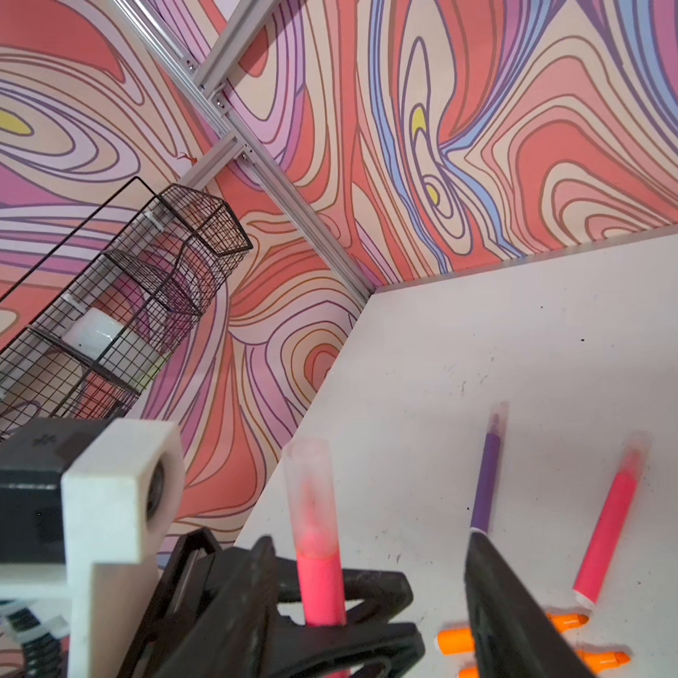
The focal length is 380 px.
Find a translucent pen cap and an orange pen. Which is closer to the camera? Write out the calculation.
Translucent pen cap: at (308, 469), depth ~ 12.1 cm
Orange pen: at (455, 639), depth ~ 30.7 cm
Comparison: 12.1 < 30.7
Closer to the camera: translucent pen cap
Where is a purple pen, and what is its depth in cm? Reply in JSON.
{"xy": [496, 422], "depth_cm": 41.4}
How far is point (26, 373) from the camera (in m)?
0.471
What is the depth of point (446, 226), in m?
0.631
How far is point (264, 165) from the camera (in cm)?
69.9
